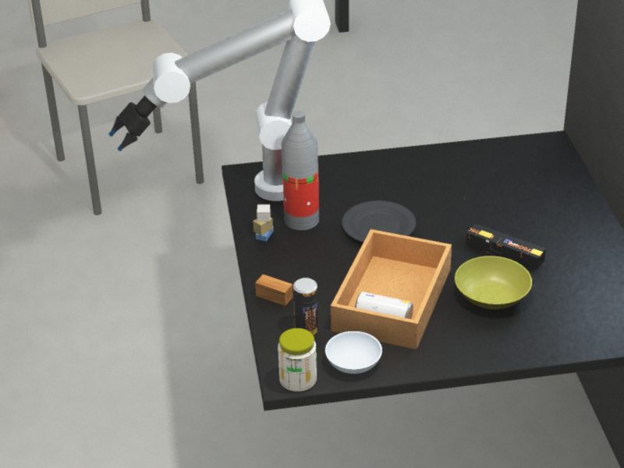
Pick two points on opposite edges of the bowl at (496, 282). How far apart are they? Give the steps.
Real span ≈ 17.4 cm
Endpoints: (455, 282), (531, 282)
Apparent span = 531 - 455 = 76 px
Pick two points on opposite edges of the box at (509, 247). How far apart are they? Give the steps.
Real span ≈ 19.8 cm
Endpoints: (466, 232), (543, 260)
Apparent span = √((543 - 466)² + (260 - 232)²) = 82 px
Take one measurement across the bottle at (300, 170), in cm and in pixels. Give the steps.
Real span ≈ 8.5 cm
Endpoints: (282, 171), (318, 170)
Apparent span = √((318 - 282)² + (171 - 170)²) = 36 px
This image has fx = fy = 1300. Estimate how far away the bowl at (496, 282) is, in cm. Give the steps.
Depth = focal length × real span / apparent span = 1300 × 17.4 / 76 = 297.6 cm
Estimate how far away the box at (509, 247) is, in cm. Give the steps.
Depth = focal length × real span / apparent span = 1300 × 19.8 / 82 = 313.9 cm
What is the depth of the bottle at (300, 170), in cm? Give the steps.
Depth = focal length × real span / apparent span = 1300 × 8.5 / 36 = 306.9 cm
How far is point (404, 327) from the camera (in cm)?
285.3
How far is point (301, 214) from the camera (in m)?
3.215
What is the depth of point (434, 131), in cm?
478.1
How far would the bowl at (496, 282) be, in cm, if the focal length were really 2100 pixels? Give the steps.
Depth = focal length × real span / apparent span = 2100 × 17.4 / 76 = 480.8 cm
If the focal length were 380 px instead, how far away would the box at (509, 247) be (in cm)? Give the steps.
Depth = focal length × real span / apparent span = 380 × 19.8 / 82 = 91.8 cm
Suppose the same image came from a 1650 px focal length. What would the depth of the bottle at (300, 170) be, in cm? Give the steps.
Depth = focal length × real span / apparent span = 1650 × 8.5 / 36 = 389.6 cm
